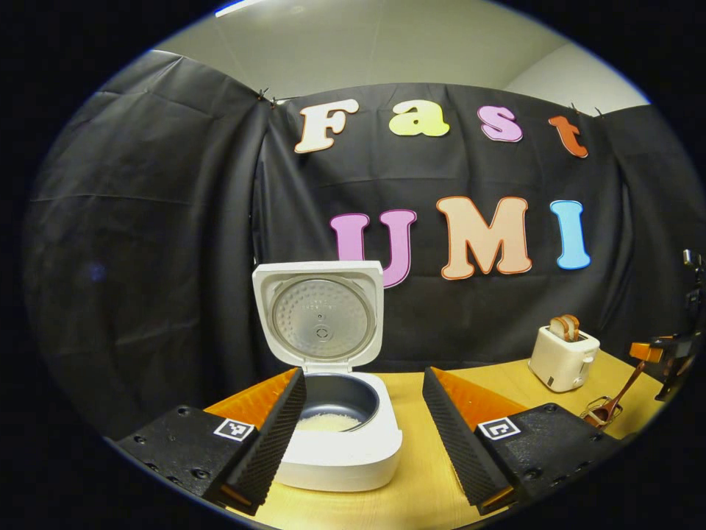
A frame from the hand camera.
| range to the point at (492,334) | 0.684 meters |
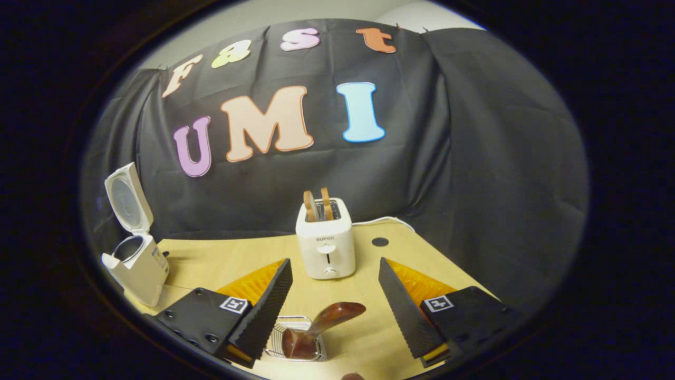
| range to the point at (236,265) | 0.380 meters |
